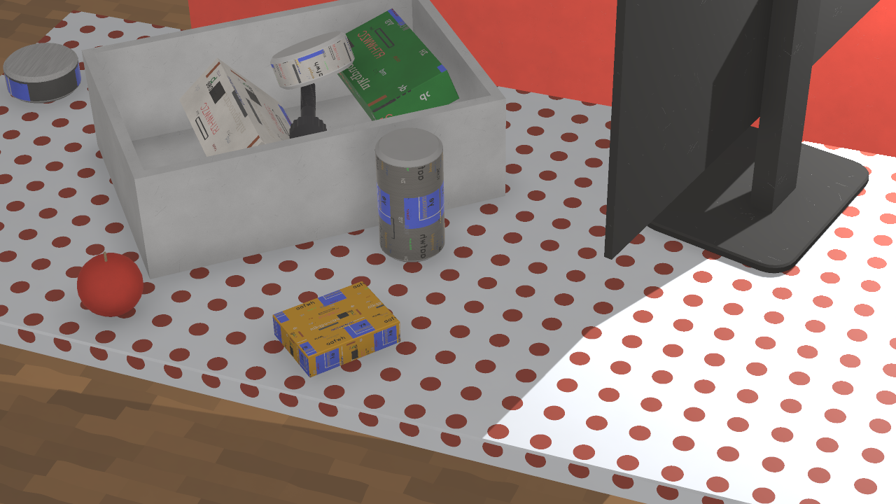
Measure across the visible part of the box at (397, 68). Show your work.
Real size ≈ 9.5 cm
Edges: (357, 99), (426, 47)
Size in pixels = √((426 - 357)² + (99 - 47)²) = 86 px
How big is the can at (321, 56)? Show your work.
Real size ≈ 8.3 cm
Edges: (275, 74), (350, 46)
Size in pixels = √((350 - 275)² + (74 - 46)²) = 80 px
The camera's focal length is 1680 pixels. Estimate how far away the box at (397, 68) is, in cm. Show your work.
Distance = focal length × real size / size in pixels = 1680 × 9.5 / 86 = 185.6 cm
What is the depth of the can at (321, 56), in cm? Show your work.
Distance = focal length × real size / size in pixels = 1680 × 8.3 / 80 = 174.3 cm
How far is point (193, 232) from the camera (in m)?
1.649
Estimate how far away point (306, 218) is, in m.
1.690
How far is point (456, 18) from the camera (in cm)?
227.2
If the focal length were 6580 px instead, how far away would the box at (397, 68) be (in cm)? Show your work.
Distance = focal length × real size / size in pixels = 6580 × 9.5 / 86 = 726.9 cm
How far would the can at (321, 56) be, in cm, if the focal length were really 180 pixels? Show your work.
Distance = focal length × real size / size in pixels = 180 × 8.3 / 80 = 18.7 cm
